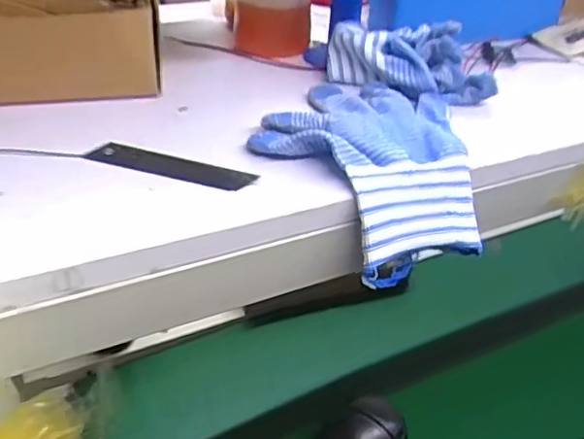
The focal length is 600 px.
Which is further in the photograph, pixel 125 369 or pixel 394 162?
pixel 125 369

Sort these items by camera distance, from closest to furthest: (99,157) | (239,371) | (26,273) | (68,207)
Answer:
(26,273)
(68,207)
(99,157)
(239,371)

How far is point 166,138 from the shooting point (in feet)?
1.23

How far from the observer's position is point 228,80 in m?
0.47

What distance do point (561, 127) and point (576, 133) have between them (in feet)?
0.09

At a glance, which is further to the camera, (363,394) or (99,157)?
(363,394)

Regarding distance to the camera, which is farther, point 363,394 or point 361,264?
point 363,394

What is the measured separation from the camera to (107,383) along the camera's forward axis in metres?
0.87

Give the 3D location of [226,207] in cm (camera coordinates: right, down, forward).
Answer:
(-3.5, -0.6, 31.6)

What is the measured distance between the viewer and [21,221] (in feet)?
0.96

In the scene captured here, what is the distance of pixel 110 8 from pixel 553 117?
1.454 ft

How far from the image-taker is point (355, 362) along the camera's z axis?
2.511 ft

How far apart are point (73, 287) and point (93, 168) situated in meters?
0.09

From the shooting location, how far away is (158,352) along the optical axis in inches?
35.47

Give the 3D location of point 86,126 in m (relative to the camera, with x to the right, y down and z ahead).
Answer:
(-0.130, -0.059, 0.379)

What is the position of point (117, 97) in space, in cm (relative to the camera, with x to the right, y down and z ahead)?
(-12.3, -8.6, 42.0)

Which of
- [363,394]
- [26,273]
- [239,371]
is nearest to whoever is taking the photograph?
[26,273]

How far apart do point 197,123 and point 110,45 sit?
0.08 meters

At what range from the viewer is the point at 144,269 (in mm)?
291

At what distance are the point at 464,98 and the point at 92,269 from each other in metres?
0.31

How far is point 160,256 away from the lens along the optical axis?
29.4 cm

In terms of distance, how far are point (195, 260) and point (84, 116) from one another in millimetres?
153

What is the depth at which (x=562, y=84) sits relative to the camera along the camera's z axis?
0.65 meters
